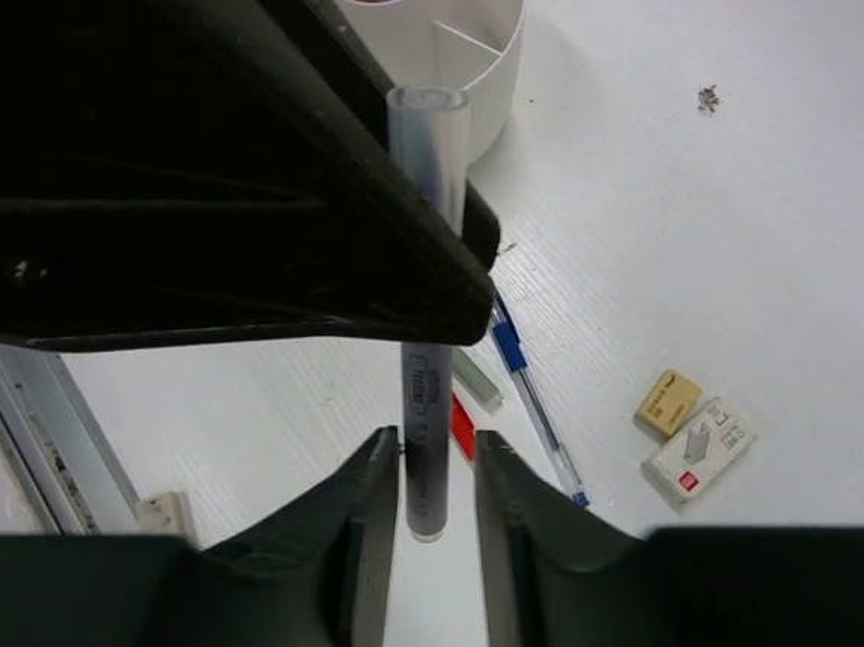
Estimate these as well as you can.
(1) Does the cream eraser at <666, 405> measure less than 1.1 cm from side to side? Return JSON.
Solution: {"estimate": false}
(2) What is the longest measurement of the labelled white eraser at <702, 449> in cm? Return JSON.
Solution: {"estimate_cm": 5.7}
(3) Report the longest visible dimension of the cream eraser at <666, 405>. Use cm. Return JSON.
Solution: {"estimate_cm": 3.6}
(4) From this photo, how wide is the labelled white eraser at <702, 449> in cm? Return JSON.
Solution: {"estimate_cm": 3.0}
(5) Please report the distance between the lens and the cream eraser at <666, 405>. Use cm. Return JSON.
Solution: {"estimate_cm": 32.3}
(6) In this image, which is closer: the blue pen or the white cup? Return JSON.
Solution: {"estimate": "white cup"}
